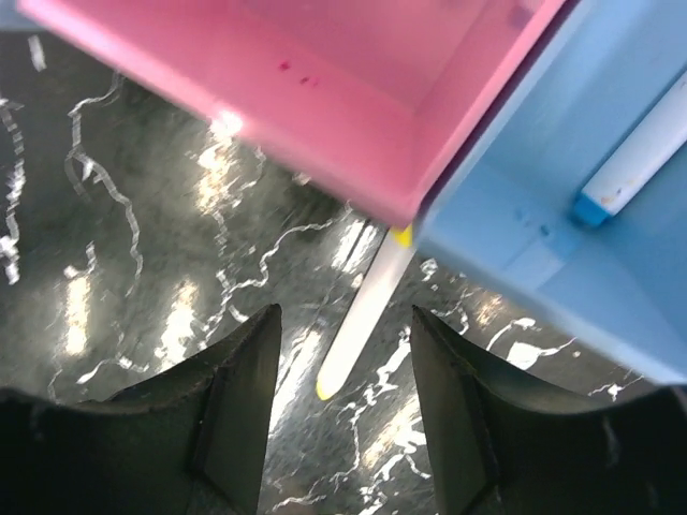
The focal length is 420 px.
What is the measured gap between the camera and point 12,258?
0.198 meters

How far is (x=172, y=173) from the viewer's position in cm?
16.4

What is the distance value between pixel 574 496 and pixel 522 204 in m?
0.091

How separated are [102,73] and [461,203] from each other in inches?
5.34

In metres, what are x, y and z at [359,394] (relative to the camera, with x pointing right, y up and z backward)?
(0.006, -0.067, -0.212)

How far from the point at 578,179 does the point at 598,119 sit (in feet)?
0.063

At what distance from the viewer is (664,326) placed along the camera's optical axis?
0.324 feet

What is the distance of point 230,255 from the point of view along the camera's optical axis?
180mm

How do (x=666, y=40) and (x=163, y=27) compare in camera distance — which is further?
(x=666, y=40)

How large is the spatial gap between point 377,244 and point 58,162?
0.437 ft

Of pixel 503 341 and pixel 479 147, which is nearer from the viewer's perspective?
pixel 479 147

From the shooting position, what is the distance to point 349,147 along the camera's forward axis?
82 mm

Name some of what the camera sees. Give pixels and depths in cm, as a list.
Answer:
- light blue bin (537,247): 9.9 cm
- pink bin (322,129): 8.3 cm

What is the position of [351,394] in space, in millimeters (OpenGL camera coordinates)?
(2, -67, -212)

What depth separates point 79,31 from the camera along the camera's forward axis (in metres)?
0.068

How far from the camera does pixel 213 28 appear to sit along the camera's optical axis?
3.87 inches

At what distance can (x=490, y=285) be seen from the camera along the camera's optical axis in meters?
0.080

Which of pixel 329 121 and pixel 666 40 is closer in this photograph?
pixel 329 121
